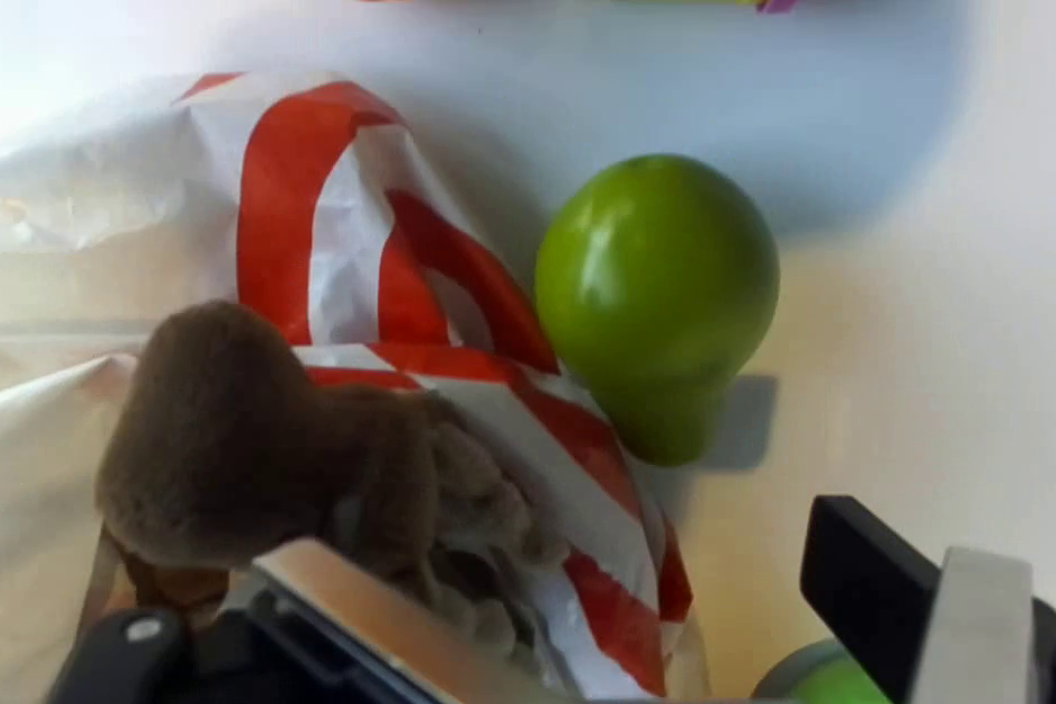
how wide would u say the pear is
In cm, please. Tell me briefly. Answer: 6.7 cm wide.
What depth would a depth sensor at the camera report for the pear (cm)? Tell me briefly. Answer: Estimated at 21.1 cm.
